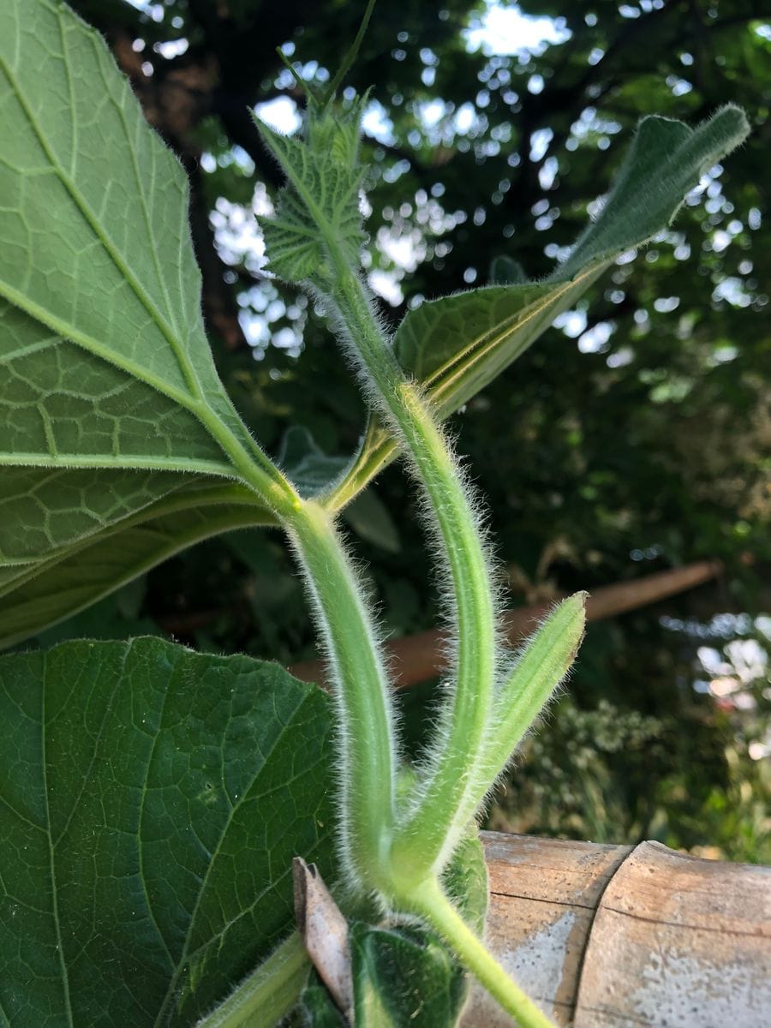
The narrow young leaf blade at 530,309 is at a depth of 10.3 inches.
